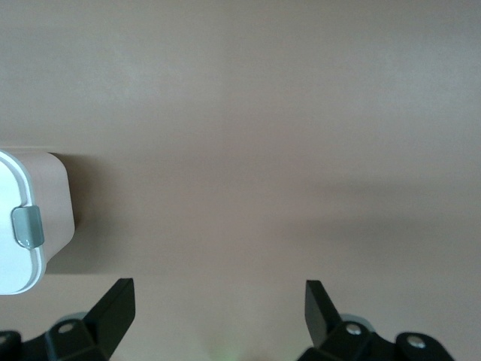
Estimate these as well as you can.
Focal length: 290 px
Input: Roughly how long would you say the clip seen at (27, 227) is, in inches?
Output: 2.4 in
Input: Guess how far the clip seen at (27, 227) is from the lens. Report lengths in inches.
Output: 16.1 in
